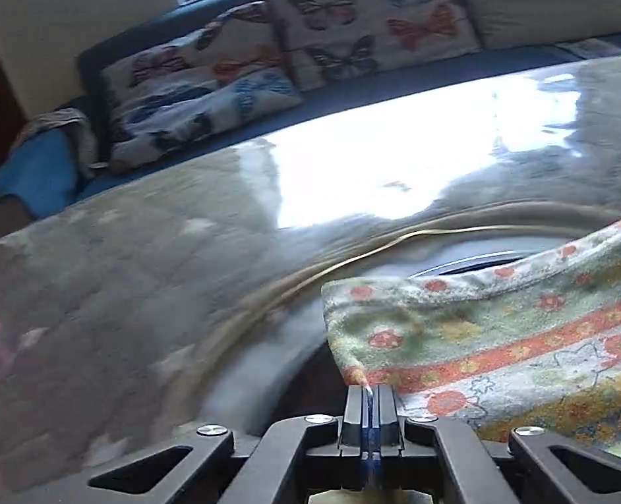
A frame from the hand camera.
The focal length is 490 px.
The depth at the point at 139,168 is 137.9 cm.
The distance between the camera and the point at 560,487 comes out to 6.4 cm.
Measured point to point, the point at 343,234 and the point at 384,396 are 15.5 cm apart.
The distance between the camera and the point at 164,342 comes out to 24.4 cm.
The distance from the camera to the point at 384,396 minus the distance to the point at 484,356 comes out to -4.7 cm.
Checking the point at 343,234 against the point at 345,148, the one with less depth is the point at 343,234.
